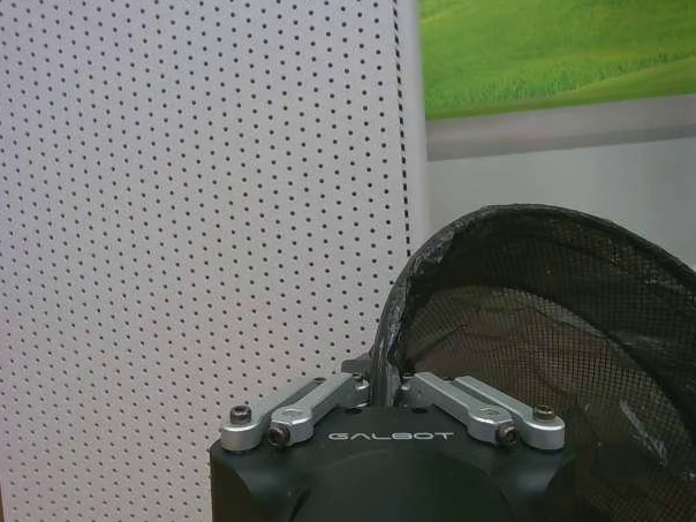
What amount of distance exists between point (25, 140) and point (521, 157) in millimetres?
838

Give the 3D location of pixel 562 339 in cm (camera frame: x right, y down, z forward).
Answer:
(13.4, 4.9, 28.0)

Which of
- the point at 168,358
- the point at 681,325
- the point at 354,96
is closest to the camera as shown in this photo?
the point at 681,325

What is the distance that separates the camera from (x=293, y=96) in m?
0.477

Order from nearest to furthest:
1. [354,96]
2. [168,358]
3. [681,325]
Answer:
1. [681,325]
2. [354,96]
3. [168,358]

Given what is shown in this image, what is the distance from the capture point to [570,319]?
280 mm

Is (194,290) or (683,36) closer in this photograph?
(194,290)

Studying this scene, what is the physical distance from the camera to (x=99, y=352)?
523 millimetres

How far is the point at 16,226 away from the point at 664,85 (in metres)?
1.107

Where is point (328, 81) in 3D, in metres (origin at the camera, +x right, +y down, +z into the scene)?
(-0.020, -0.186, 0.472)

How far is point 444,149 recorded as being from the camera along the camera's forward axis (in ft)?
3.134

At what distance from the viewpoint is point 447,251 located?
0.746 feet

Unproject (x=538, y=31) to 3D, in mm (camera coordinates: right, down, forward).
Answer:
(385, -463, 908)

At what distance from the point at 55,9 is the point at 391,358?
22.33 inches

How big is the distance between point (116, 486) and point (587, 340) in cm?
53.6

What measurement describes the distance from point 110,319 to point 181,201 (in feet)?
0.529

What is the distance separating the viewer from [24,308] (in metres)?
0.532

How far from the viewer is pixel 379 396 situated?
0.182 metres

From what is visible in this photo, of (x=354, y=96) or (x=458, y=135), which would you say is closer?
(x=354, y=96)

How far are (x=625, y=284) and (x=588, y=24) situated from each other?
85.5 cm

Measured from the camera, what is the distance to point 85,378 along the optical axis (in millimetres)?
527

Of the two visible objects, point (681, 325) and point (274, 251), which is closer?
point (681, 325)

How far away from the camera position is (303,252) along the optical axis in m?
0.485
